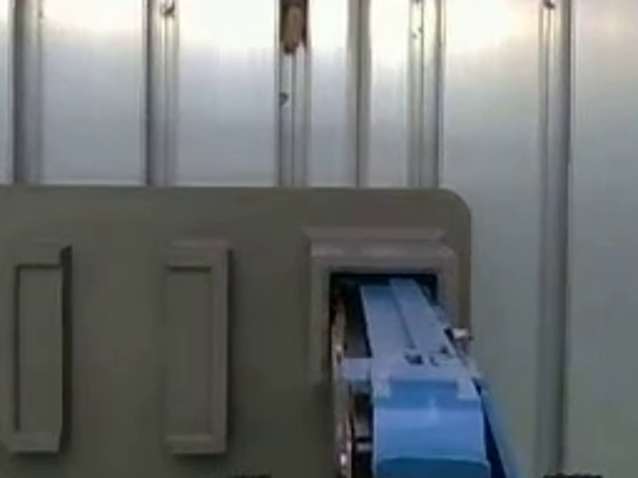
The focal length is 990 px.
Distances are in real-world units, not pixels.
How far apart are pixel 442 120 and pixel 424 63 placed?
19 mm

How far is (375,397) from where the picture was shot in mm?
150

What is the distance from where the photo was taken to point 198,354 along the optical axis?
288 mm

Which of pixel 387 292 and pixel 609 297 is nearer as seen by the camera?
pixel 387 292

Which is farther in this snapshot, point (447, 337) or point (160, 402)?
point (160, 402)

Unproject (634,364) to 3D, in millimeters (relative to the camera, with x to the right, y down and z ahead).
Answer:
(97, 38, 305)

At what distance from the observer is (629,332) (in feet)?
1.00

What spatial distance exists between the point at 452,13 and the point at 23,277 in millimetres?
147

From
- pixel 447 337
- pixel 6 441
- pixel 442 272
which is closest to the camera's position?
pixel 447 337

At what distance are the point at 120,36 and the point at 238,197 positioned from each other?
0.198 ft

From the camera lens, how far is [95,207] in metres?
0.29

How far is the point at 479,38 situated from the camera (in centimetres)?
29.4

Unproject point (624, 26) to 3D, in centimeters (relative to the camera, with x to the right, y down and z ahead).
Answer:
(9.3, -6.5, 29.3)

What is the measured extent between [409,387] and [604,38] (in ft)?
0.58

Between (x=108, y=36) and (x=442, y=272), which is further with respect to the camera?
(x=108, y=36)

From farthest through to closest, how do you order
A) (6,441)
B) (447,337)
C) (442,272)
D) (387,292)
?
(6,441)
(442,272)
(387,292)
(447,337)

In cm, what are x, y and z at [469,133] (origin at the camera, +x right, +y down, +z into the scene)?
(4.6, -3.2, 29.8)

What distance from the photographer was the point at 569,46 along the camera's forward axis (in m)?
0.29

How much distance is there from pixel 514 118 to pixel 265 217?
8.1cm

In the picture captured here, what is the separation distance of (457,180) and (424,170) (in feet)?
0.03

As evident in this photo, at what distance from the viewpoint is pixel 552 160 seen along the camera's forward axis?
0.983ft

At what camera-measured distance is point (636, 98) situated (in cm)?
29.6

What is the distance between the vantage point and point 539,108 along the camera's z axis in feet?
0.97
